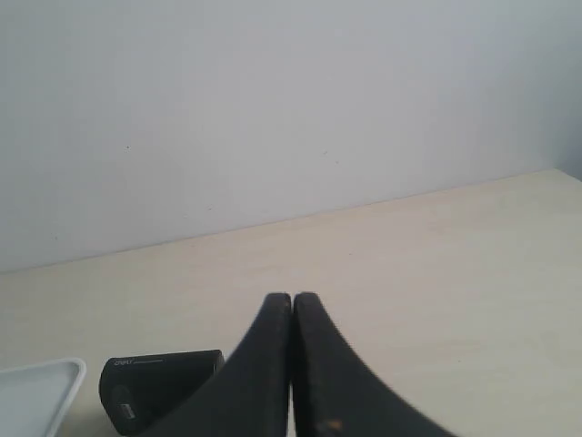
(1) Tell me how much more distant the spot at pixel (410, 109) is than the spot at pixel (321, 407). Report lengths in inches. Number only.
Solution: 22.1
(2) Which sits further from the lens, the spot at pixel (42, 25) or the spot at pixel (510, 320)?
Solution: spot at pixel (42, 25)
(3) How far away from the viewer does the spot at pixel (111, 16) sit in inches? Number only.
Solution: 21.8
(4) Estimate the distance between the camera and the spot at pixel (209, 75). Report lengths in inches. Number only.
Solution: 23.3
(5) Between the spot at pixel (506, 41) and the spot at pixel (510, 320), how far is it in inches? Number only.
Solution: 14.8
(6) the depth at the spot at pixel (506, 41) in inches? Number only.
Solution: 23.4
